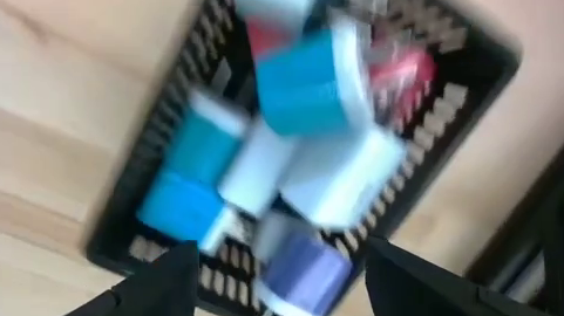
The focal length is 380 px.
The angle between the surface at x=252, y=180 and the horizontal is 7°.
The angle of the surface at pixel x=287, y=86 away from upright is 62°.
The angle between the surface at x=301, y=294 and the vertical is 68°.
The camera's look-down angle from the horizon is 71°.
